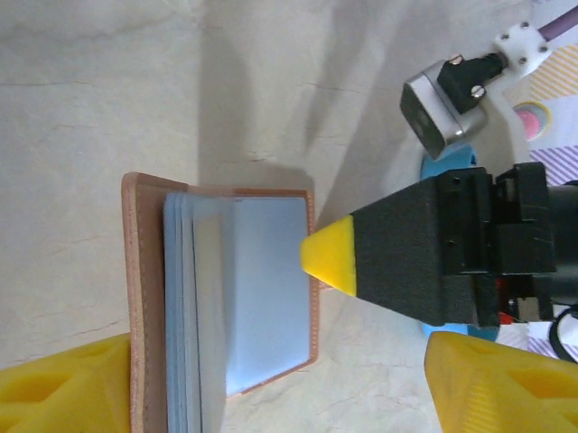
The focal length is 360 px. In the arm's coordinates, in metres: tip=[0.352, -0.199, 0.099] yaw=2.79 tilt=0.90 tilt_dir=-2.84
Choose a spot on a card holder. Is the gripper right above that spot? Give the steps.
Card holder: at (145, 191)
Spot straight below the gripper: (151, 307)
Offset right in the picture ≈ -0.029 m
Offset up in the picture ≈ 0.042 m
Picture right, in the arm's axes = (cos(yaw), sin(yaw)) = (cos(2.79), sin(2.79)) = (-0.939, 0.344)
Picture up, in the arm's axes = (-sin(yaw), cos(yaw)) = (-0.344, -0.939)
Move = offset right × picture right + offset up × picture up = -0.029 × (-0.939, 0.344) + 0.042 × (-0.344, -0.939) = (0.013, -0.049) m
New position = tip + move = (0.352, -0.199) + (0.013, -0.049) = (0.365, -0.248) m
Distance to move = √(0.013² + (-0.049)²) = 0.051 m
Lined up (within 0.02 m)? 0.051 ≥ 0.02, so no
